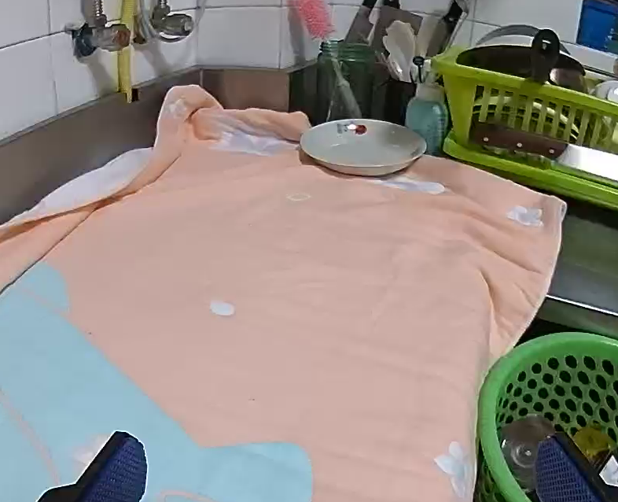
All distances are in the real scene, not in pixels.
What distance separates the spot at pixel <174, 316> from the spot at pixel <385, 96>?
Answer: Looks like 591 mm.
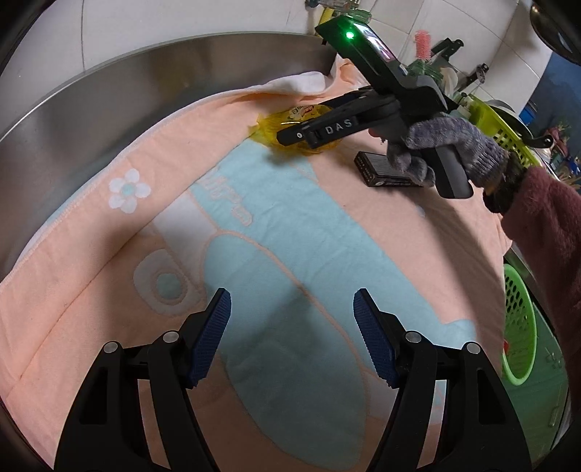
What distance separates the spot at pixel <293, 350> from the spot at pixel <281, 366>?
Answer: Looks like 14 mm.
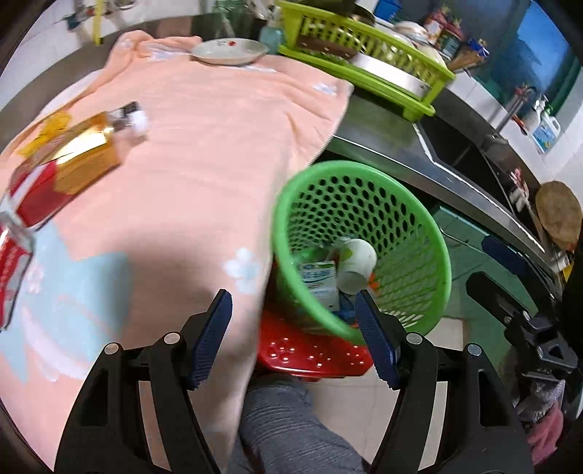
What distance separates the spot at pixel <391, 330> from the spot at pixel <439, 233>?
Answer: Looks like 304 mm.
